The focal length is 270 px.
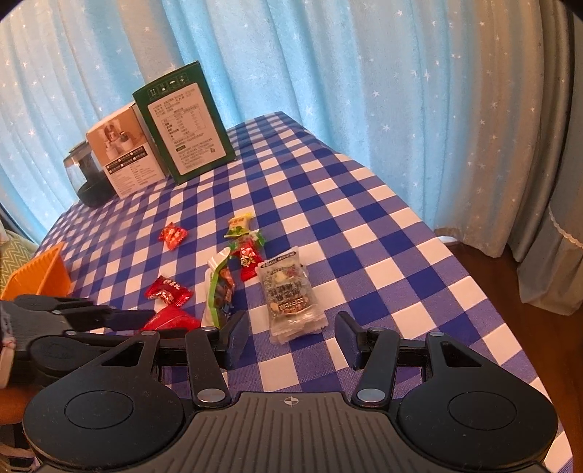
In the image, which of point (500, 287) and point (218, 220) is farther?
point (500, 287)

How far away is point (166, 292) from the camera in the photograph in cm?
26.8

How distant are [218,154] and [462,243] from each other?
46.39 inches

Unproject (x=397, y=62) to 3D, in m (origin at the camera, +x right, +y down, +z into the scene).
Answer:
(0.291, -0.518, 0.567)

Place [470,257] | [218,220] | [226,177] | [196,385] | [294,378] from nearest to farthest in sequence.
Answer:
[196,385] < [294,378] < [218,220] < [226,177] < [470,257]

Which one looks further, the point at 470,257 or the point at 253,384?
the point at 470,257

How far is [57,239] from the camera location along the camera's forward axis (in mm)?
522

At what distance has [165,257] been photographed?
13.25 inches

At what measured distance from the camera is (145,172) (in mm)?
519

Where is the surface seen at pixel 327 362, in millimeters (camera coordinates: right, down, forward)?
(27, 83, 192)

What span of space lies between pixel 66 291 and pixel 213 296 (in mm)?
335

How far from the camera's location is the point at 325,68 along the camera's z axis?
0.62 metres

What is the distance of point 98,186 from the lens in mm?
534

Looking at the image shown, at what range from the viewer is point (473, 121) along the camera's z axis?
2.350 feet

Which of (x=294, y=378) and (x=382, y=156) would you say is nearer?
(x=294, y=378)

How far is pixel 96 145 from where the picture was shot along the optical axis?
45.0 cm

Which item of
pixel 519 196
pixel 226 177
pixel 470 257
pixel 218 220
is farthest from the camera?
pixel 470 257

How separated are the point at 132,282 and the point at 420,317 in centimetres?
33.7

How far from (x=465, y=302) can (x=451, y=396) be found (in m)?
0.17

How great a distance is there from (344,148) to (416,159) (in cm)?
23.5

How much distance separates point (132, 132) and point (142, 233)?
0.801 feet

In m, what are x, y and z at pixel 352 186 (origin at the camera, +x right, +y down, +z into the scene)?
(0.080, -0.086, 0.342)

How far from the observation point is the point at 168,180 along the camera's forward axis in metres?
0.52
